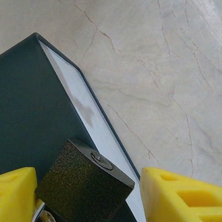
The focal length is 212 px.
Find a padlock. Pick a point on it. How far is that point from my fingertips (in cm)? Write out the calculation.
Where the fingertips would meet: pixel (88, 178), depth ~ 9.3 cm
Padlock: pixel (80, 187), depth ~ 7.7 cm
Forward = object depth - fingertip depth = 7.7 - 9.3 = -1.6 cm
Right of the fingertips ~ -0.3 cm
Down from the fingertips ~ -0.3 cm
Total distance = sqrt(forward**2 + right**2 + down**2) = sqrt((-1.6)**2 + (-0.3)**2 + (-0.3)**2) = 1.7 cm
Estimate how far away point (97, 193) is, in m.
0.076
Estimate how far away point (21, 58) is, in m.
0.104
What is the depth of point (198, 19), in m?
0.201
